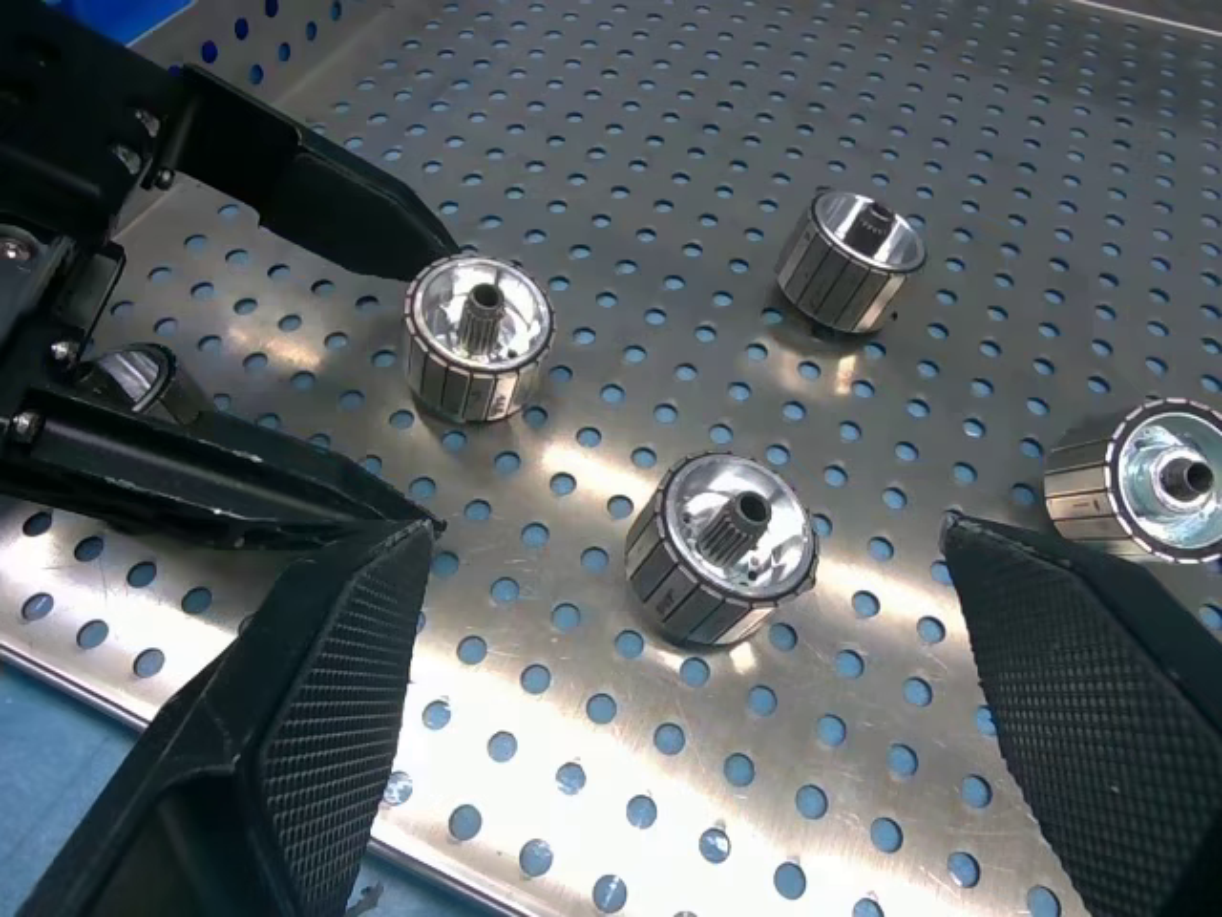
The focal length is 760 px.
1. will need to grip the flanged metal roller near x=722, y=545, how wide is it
44 mm
